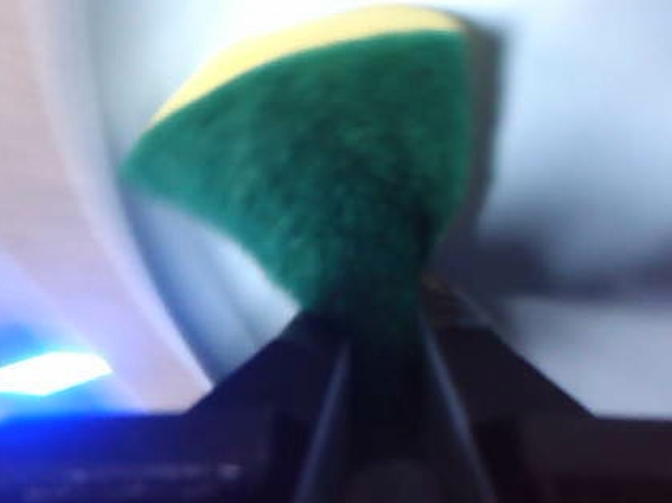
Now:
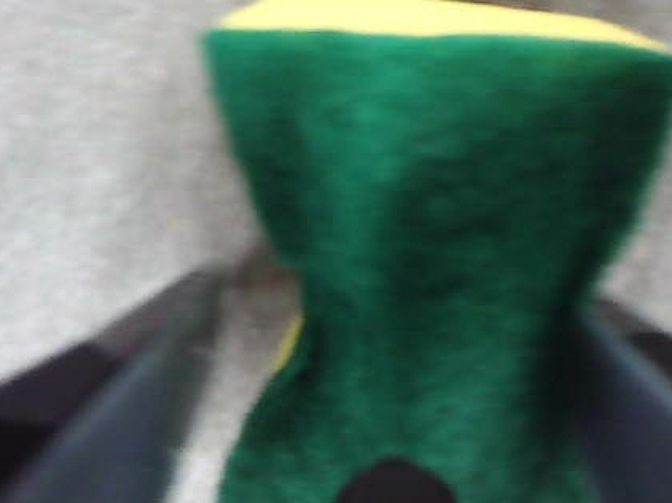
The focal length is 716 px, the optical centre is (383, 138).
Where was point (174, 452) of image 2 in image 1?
on the gripper
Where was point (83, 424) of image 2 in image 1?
on the gripper
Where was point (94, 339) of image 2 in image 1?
on the gripper
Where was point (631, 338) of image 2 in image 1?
on the gripper
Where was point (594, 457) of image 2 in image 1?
on the gripper
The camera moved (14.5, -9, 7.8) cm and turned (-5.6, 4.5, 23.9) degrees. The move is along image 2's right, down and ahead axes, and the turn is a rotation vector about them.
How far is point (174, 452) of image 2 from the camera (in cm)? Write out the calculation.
Match in image 1: it moves with the camera, so can't triangulate
Depth ≈ 10.9 cm
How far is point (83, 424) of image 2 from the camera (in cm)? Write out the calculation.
Match in image 1: it moves with the camera, so can't triangulate
Depth ≈ 8.1 cm
